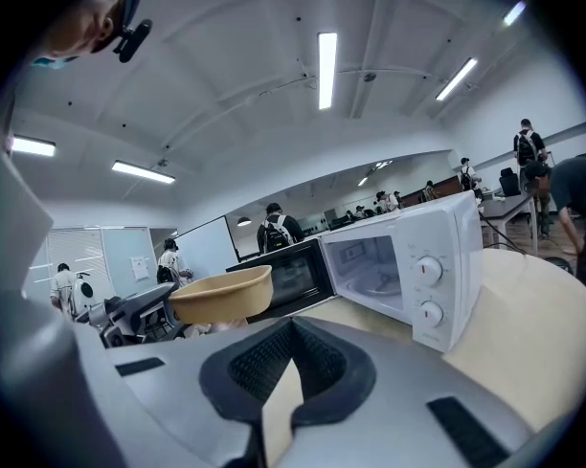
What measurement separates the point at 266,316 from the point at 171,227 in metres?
4.012

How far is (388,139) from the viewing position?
2696mm

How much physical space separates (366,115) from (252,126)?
2.643m

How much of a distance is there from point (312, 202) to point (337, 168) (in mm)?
1375

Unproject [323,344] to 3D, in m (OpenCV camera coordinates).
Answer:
(0.017, 0.061, 0.067)

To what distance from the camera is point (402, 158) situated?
9.063 ft

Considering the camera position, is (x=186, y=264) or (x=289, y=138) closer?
(x=186, y=264)

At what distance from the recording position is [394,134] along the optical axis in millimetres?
2663

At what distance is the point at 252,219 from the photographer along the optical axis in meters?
4.577

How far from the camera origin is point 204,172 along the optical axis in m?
3.173

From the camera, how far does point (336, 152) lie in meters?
2.870

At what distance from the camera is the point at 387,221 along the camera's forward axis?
23.0 centimetres

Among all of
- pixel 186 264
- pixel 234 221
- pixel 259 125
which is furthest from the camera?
pixel 234 221

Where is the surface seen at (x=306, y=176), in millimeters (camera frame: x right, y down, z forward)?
(292, -1223, 2968)

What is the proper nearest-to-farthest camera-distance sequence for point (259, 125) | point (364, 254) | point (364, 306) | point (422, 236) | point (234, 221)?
point (422, 236) → point (364, 306) → point (364, 254) → point (259, 125) → point (234, 221)

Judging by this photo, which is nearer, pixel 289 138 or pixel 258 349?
pixel 258 349

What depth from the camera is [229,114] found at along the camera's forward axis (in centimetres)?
214.4

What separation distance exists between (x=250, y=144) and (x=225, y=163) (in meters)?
0.725

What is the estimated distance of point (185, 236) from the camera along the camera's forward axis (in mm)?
2123

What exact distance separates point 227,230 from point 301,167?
1983mm

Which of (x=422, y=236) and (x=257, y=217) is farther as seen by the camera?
(x=257, y=217)

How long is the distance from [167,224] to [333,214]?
438.1 cm

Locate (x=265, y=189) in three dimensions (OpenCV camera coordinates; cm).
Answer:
(-59.2, -98.2, 306.5)
